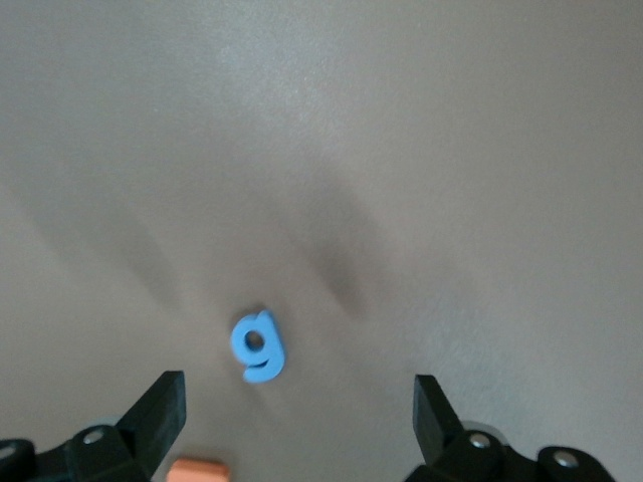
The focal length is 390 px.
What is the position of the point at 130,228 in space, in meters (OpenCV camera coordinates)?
(-0.099, -0.009, 0.197)

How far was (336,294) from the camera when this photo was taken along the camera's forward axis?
0.658 ft

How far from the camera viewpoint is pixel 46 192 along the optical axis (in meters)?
0.20

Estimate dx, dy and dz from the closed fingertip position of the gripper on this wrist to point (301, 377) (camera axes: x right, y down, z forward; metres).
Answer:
(-0.002, 0.008, 0.042)

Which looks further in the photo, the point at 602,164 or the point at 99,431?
the point at 602,164

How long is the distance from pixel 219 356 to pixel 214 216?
0.243 ft

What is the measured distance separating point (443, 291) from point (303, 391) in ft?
0.30

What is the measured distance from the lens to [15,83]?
0.620 ft

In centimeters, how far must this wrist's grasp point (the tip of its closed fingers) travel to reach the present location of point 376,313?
5.9

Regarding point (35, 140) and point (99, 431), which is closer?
point (99, 431)

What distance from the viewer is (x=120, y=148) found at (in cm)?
19.2

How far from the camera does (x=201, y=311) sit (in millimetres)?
202

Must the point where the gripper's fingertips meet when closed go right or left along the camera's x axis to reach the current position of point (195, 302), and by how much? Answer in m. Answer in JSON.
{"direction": "left", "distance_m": 0.057}

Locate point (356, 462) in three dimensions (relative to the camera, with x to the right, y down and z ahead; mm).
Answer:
(17, 119, 212)

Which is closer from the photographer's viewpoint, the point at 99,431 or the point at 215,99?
the point at 99,431

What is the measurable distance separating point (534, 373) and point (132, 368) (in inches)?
8.44

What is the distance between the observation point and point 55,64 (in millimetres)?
188

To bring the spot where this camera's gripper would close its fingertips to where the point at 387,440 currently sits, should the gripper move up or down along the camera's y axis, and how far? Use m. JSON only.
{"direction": "down", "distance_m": 0.044}

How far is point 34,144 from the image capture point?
19.2cm

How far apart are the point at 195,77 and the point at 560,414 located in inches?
10.14

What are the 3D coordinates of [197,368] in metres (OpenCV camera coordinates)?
(-0.067, 0.065, 0.206)

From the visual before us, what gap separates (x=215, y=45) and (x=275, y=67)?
1.21 inches

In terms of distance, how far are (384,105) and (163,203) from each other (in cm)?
12.0

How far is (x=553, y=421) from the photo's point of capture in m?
0.21

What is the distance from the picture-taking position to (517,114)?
7.44 inches
